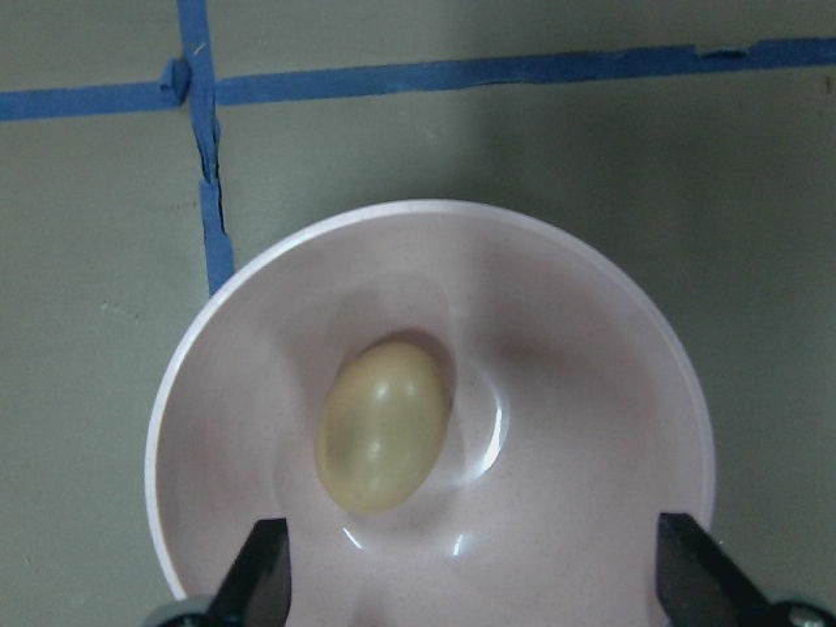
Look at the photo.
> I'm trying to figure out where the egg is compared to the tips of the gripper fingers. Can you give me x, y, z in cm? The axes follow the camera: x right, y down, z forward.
-2.4, -2.4, 3.4
